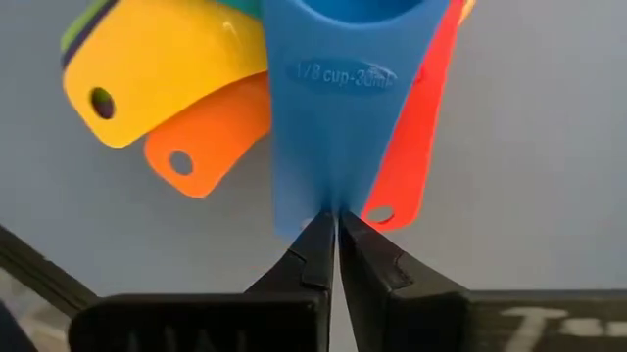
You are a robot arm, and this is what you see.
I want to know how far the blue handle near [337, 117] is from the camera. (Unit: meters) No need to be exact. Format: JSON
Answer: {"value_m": 0.10}
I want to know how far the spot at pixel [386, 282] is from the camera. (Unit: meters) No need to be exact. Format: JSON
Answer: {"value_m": 0.06}
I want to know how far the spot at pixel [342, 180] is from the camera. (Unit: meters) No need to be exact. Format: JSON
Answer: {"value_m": 0.11}
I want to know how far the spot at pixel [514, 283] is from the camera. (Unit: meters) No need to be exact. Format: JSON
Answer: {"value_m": 0.18}
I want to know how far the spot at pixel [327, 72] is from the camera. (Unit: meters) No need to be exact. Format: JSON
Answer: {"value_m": 0.09}
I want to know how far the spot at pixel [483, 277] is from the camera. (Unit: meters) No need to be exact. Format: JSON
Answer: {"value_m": 0.17}
